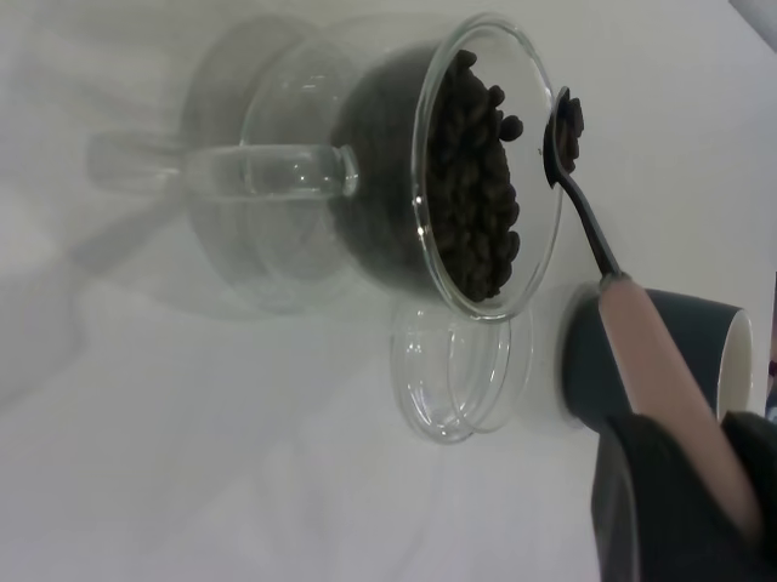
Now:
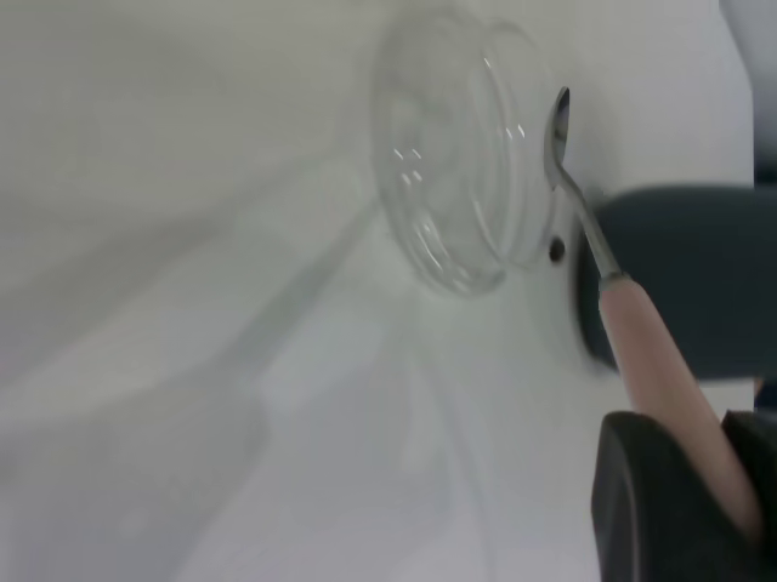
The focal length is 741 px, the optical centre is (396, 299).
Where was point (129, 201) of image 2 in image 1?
[234, 506]
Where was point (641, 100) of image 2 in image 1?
[619, 189]
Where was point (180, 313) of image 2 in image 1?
[264, 551]
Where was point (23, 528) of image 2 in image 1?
out of view
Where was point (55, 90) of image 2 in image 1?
[195, 471]
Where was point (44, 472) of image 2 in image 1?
out of view
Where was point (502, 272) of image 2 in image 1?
[480, 408]
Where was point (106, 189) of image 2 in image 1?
[222, 507]
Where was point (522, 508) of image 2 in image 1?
[500, 562]
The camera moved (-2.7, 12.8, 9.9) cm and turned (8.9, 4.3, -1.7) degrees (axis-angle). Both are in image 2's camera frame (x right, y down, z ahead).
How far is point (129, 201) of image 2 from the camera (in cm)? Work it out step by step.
Same point in image 1: (234, 506)
Lens distortion: small
With the camera's turn undone = (234, 506) rotated by (-8.9, -4.3, 1.7) degrees = (155, 636)
Disparity in y = 636 - 201 = 435 px
Pixels from centre = 636 - 299 = 337 px
Depth = (focal length * move down - pixels from centre * move ahead) / disparity = (741 * 12.8 - 337 * 9.9) / 435 = (9484.8 - 3336.3) / 435 = 6148.5 / 435 = 14.1 cm
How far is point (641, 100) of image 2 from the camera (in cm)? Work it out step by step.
Same point in image 1: (619, 189)
Lens distortion: small
With the camera's turn undone = (619, 189) rotated by (-8.9, -4.3, 1.7) degrees = (559, 312)
Disparity in y = 312 - 100 = 212 px
Pixels from centre = 312 - 299 = 13 px
Depth = (focal length * move down - pixels from centre * move ahead) / disparity = (741 * 12.8 - 13 * 9.9) / 212 = (9484.8 - 128.7) / 212 = 9356.1 / 212 = 44.1 cm
